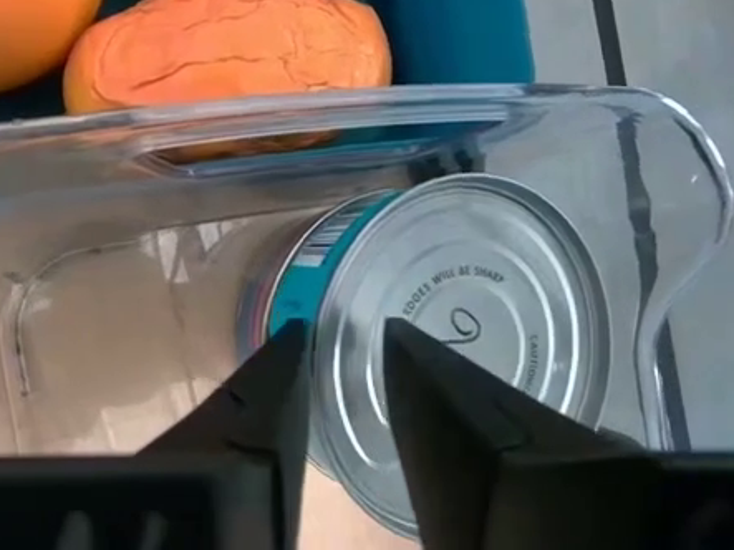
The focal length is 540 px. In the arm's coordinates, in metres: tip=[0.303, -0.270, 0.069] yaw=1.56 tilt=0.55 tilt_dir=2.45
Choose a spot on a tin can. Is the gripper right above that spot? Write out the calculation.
Tin can: pixel (469, 335)
Going straight down, the gripper lands at: (352, 338)
Error right in the image ≈ 0.028 m
Error up in the image ≈ 0.000 m
Image right, in the arm's axes = (cos(yaw), sin(yaw)) = (cos(1.56), sin(1.56)) = (0.011, 1.000)
Image up, in the arm's axes = (-sin(yaw), cos(yaw)) = (-1.000, 0.011)
Move = error right × image right + error up × image up = 0.028 × (0.011, 1.000) + 0.000 × (-1.000, 0.011) = (0.000, 0.028) m
Target = tip + move = (0.303, -0.270) + (0.000, 0.028) = (0.303, -0.242) m
Length of the move = √(0.000² + 0.028²) = 0.028 m
Lined up (within 0.02 m)? 0.028 ≥ 0.02, so no
